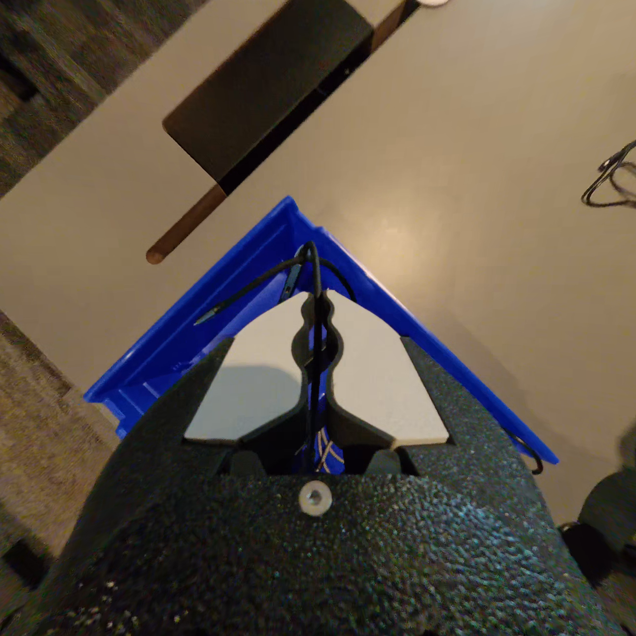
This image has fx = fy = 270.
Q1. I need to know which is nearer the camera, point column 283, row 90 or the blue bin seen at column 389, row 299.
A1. blue bin seen at column 389, row 299

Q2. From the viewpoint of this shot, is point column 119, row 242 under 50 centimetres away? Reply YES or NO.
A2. YES

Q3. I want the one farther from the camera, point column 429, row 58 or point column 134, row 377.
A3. point column 429, row 58

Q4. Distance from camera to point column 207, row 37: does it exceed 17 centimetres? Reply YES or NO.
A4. YES

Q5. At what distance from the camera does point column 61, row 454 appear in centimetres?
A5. 106.0

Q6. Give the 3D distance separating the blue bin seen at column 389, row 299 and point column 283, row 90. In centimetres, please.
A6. 28.5

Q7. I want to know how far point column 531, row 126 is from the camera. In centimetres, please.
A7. 30.5

